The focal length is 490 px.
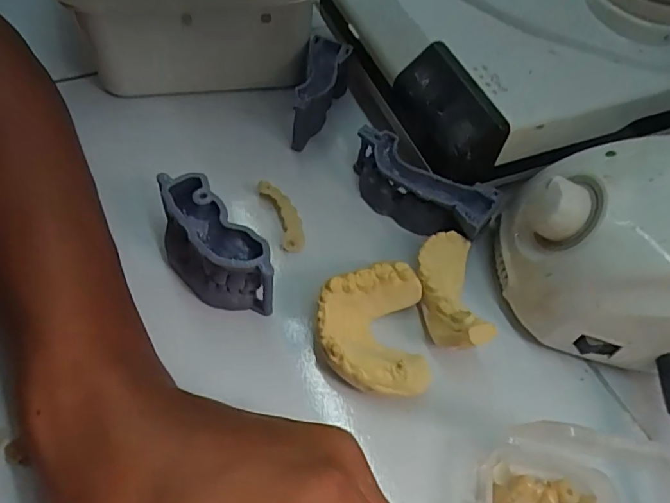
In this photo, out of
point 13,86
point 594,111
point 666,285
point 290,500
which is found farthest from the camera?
point 594,111

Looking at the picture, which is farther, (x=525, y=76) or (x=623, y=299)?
(x=525, y=76)

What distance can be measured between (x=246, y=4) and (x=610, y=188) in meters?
0.21

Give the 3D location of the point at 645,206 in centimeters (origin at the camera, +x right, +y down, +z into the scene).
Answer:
(13.6, -1.9, 21.5)

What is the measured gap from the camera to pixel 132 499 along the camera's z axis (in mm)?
143

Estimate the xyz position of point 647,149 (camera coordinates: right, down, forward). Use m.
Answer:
(0.149, -0.049, 0.235)

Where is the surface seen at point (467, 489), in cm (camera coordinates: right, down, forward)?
(5.8, 10.5, 21.6)

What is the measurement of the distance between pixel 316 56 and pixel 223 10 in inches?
2.65

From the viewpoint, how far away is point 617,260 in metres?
0.21

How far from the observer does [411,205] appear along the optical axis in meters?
0.28

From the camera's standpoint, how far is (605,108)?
0.27m

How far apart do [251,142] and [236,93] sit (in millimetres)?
36

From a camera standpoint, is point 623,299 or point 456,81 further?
point 456,81

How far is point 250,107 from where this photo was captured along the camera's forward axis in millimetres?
326

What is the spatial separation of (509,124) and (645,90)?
0.09m

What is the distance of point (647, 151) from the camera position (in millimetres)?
233

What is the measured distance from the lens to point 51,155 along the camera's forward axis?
0.758ft

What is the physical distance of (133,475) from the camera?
14.7 cm

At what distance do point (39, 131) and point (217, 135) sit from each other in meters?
0.12

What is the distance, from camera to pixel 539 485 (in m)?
0.21

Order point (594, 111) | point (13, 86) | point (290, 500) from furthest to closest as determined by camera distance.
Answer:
point (594, 111) → point (13, 86) → point (290, 500)

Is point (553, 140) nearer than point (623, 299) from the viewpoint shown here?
No

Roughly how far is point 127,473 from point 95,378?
39 millimetres
